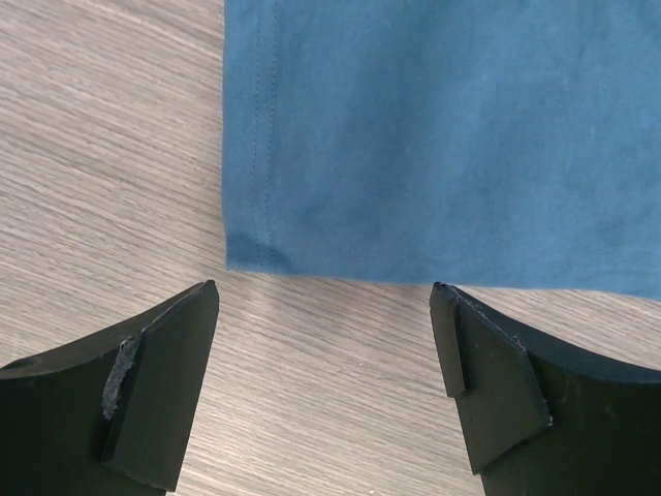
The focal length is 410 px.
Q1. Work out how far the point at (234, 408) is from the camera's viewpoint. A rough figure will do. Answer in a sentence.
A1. The point at (234, 408) sits about 20 centimetres away.

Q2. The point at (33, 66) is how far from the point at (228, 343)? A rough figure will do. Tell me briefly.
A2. Roughly 14 centimetres.

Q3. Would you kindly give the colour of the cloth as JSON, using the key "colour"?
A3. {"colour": "blue"}

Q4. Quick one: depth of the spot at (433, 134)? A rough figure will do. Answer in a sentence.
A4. It's about 16 centimetres away.

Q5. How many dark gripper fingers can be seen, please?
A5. Two gripper fingers

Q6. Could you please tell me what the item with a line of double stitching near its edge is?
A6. It is a piece of fabric with a stitched hem, lying flat.

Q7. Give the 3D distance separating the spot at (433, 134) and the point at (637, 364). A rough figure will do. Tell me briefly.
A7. Best guess: 14 centimetres.

